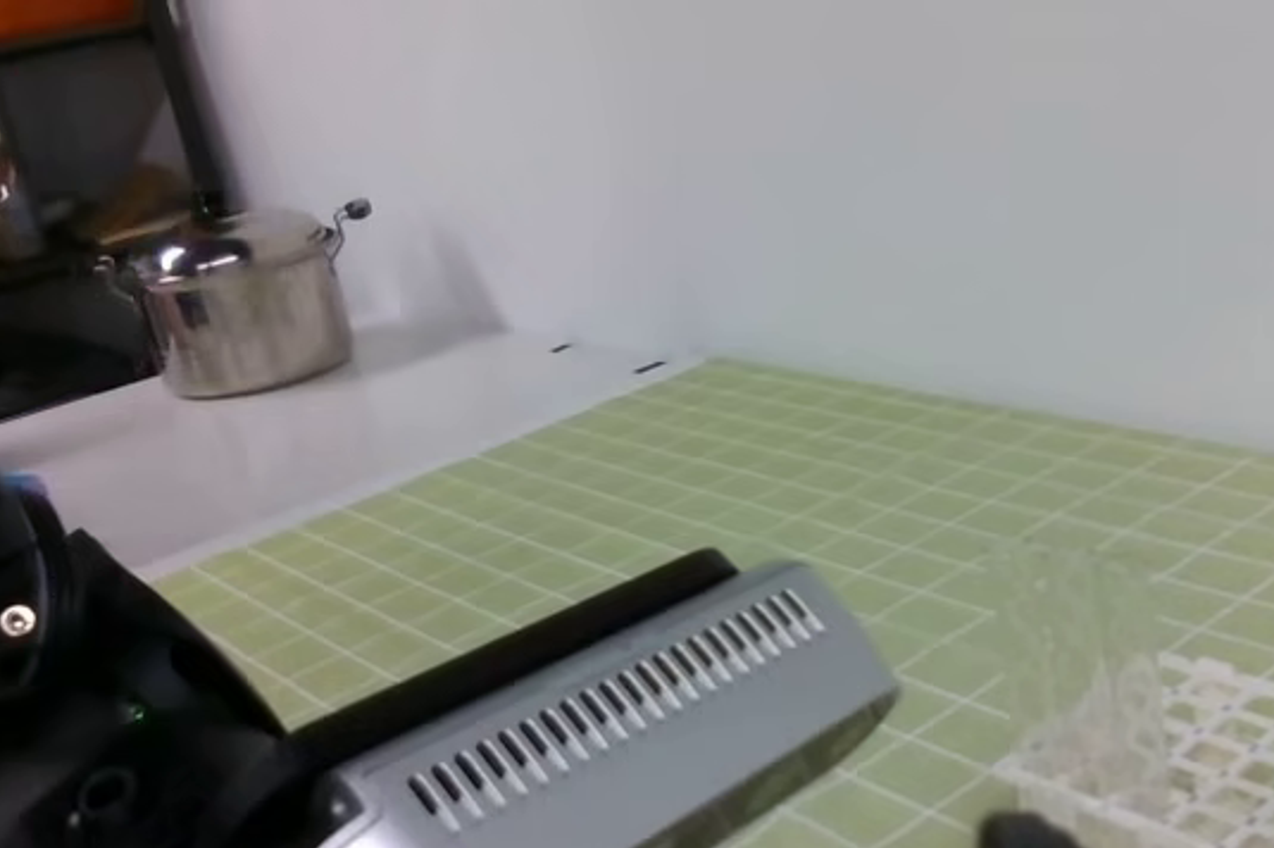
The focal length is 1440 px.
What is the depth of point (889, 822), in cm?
59.5
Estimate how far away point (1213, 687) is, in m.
0.537
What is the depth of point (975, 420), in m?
1.029
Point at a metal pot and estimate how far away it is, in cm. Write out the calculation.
Position in the image: (241, 298)
Endpoints: (243, 216), (266, 385)
Size in the image = sqrt((266 - 243)^2 + (385 - 216)^2) = 171 px
Actual size ≈ 17.8 cm
Depth = focal length * actual size / size in the image = 1440 * 17.8 / 171 = 149.9 cm
